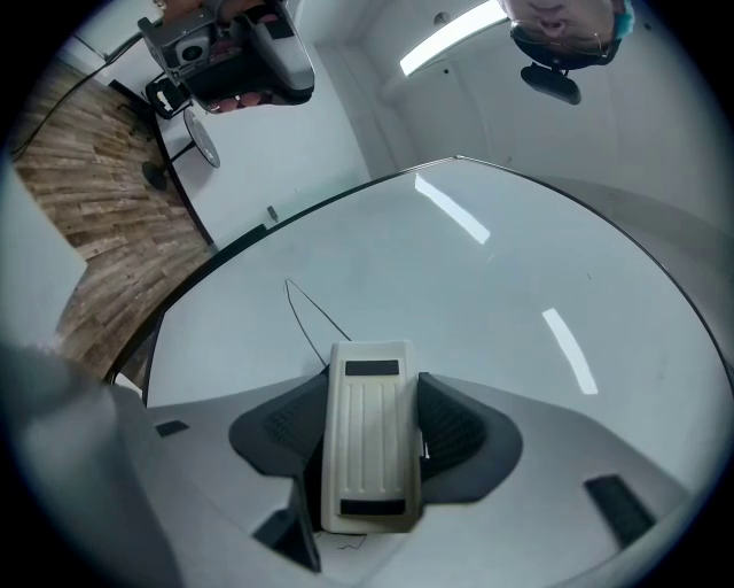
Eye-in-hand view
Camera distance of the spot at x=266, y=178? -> Roughly 65.9 in
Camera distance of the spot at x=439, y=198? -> Roughly 10.2 in
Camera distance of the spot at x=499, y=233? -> Roughly 7.2 in
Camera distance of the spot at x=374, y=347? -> Roughly 3.9 in
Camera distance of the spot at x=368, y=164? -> Roughly 85.0 in
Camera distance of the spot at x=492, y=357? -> Roughly 4.2 in
